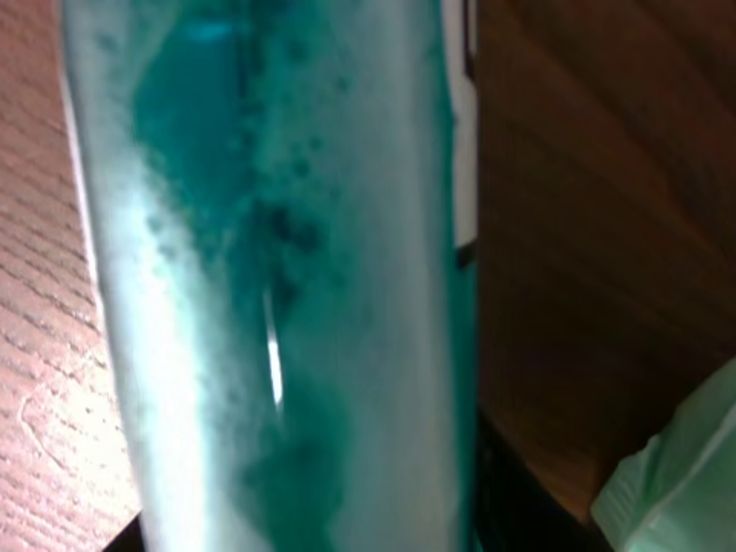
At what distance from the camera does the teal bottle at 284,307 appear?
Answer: ~57 millimetres
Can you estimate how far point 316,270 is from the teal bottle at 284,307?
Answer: ~6 millimetres
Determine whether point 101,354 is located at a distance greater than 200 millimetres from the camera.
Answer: No
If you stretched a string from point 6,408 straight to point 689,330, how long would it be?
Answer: ~138 millimetres
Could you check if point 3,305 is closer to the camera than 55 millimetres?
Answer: No
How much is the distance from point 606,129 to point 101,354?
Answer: ~106 millimetres
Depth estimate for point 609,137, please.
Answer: ~99 millimetres
